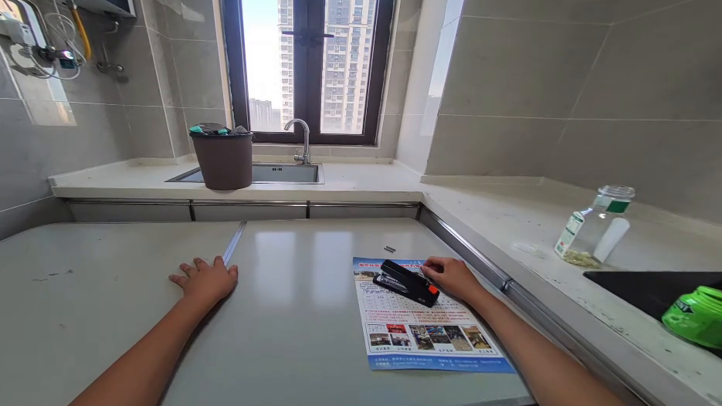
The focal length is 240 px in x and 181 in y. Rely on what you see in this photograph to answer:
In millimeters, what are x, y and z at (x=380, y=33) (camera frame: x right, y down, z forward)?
(102, -1087, 1038)

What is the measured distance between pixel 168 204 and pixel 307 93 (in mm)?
966

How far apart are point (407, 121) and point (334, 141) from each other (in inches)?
17.42

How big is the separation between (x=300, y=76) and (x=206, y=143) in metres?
0.789

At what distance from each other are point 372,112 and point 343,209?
0.803 meters

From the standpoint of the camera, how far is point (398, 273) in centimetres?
54.8

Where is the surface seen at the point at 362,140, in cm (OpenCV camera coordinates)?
(0.8, -50.2, 140.1)

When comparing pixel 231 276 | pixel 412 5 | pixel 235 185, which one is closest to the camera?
pixel 231 276

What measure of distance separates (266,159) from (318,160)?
0.290m

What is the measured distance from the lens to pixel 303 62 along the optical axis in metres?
1.074

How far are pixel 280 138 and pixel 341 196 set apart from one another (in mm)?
695

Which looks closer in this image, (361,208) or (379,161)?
(361,208)

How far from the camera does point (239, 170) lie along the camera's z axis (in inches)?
30.84

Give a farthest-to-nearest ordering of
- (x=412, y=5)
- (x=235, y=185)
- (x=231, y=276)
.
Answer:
(x=412, y=5)
(x=235, y=185)
(x=231, y=276)

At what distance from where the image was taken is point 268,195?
2.758ft

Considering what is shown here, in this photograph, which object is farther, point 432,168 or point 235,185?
point 432,168

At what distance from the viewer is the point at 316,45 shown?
1011 millimetres

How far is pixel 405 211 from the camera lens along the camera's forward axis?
3.296ft

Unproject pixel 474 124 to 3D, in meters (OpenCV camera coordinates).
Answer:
(0.437, -0.409, 0.954)

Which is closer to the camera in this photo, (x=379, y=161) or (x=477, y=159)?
(x=477, y=159)

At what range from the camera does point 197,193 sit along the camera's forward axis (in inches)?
31.53

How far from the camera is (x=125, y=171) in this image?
2.938 feet

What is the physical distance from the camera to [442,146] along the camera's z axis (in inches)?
38.37
